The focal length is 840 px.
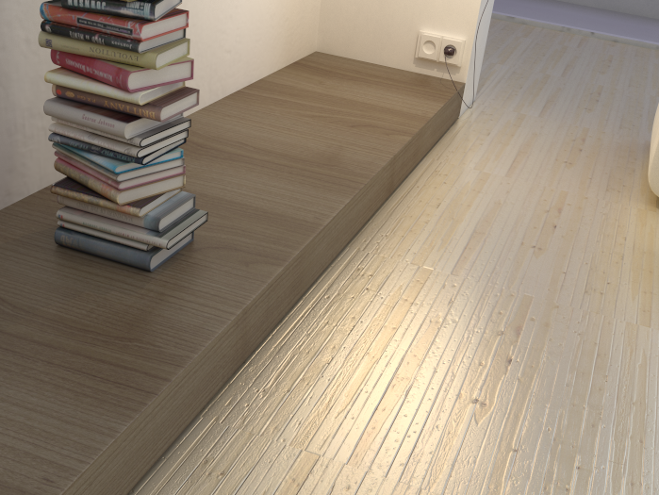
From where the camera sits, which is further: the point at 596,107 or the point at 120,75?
the point at 596,107

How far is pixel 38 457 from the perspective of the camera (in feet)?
4.34

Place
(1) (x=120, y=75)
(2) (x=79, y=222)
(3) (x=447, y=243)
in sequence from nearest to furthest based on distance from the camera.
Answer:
(1) (x=120, y=75) → (2) (x=79, y=222) → (3) (x=447, y=243)

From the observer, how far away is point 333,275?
230 centimetres

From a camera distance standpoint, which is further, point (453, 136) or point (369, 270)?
point (453, 136)

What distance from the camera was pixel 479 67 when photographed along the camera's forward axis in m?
3.92

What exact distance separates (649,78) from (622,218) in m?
2.35

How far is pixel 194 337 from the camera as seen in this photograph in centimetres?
167

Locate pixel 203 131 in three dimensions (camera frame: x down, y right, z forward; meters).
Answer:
(-0.37, -0.41, 2.74)

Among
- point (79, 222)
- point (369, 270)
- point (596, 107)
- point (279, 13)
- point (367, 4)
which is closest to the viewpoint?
point (79, 222)

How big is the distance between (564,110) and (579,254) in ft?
5.44

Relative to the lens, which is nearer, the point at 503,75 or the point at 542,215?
the point at 542,215

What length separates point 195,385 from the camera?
5.39ft

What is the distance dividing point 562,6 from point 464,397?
18.2 ft

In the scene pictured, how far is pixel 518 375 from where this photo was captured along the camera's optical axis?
1.96 meters

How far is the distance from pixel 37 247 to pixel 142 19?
0.59 metres

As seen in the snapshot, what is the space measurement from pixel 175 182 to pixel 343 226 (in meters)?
0.59

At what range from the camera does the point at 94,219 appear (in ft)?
6.24

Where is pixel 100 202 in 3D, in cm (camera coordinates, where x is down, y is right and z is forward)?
(-10, -50, 186)

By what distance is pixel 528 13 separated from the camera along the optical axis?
6171mm

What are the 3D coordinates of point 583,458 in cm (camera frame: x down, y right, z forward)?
(44, 53, 171)

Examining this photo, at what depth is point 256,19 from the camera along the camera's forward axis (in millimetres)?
3187

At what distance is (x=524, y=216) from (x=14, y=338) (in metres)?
1.78
